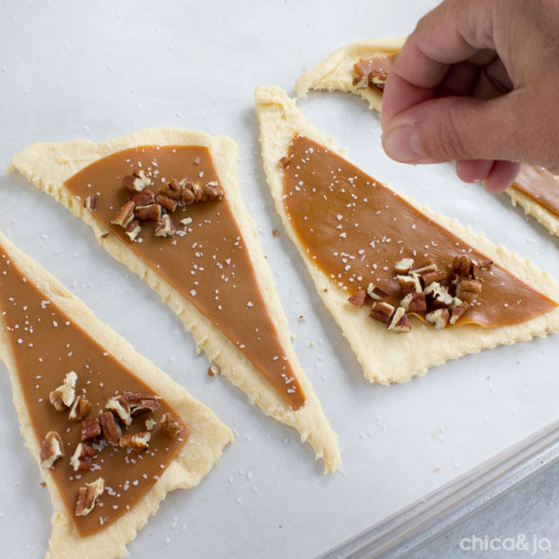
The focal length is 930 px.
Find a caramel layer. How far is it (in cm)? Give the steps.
Pixel: (195, 252)
Endpoints: (119, 152), (303, 404)
Size in pixels = sqrt((303 - 119)^2 + (404 - 152)^2) = 312 px
Real size: about 11.7 cm
Distance from the camera = focal length * real size / size in pixels = 930 * 11.7 / 312 = 34.9 cm
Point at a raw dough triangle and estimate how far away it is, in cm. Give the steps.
Pixel: (202, 327)
Endpoints: (82, 139), (338, 466)
Size in pixels = sqrt((338 - 82)^2 + (466 - 139)^2) = 415 px
Real size: about 15.7 cm
Distance from the camera = focal length * real size / size in pixels = 930 * 15.7 / 415 = 35.2 cm
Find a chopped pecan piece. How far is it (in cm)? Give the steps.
Pixel: (50, 449)
Endpoints: (45, 469), (55, 431)
Size in pixels = sqrt((55 - 45)^2 + (469 - 431)^2) = 39 px
Real size: about 1.3 cm
Distance from the camera = focal length * real size / size in pixels = 930 * 1.3 / 39 = 31.0 cm
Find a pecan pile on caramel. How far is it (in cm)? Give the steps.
Pixel: (426, 293)
Endpoints: (351, 302), (489, 268)
Size in pixels = sqrt((489 - 351)^2 + (302 - 268)^2) = 142 px
Real size: about 5.3 cm
Distance from the camera = focal length * real size / size in pixels = 930 * 5.3 / 142 = 34.7 cm
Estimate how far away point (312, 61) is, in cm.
40.8
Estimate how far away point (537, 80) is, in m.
0.255
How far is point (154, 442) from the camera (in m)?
0.321
